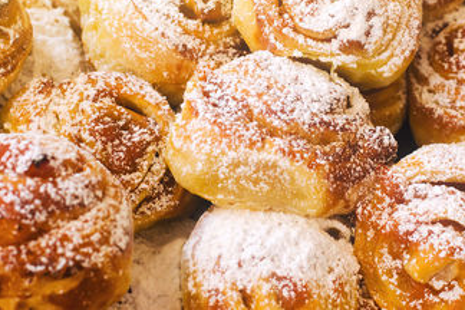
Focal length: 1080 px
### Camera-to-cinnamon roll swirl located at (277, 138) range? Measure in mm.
344 mm

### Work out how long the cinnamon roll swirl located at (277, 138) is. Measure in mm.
72 mm

